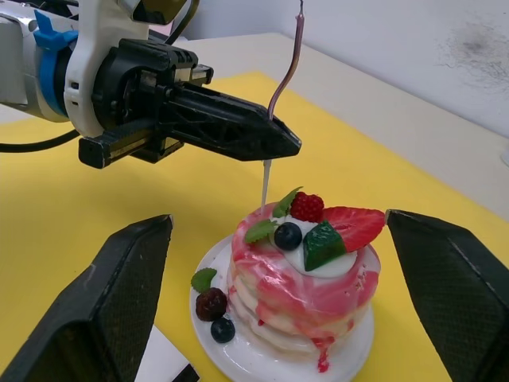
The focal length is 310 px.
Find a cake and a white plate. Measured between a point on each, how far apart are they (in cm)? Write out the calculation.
Cake: pixel (305, 270), depth ≈ 15.2 cm
White plate: pixel (242, 360), depth ≈ 17.3 cm
Difference across the image ≈ 6.5 cm
Depth difference = 17.3 - 15.2 = 2.1 cm
Total distance = sqrt(difference across the image^2 + depth difference^2) = sqrt(6.5^2 + 2.1^2) = 6.8 cm
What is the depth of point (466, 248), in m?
0.067
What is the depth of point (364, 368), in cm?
19.2
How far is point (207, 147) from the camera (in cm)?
16.6
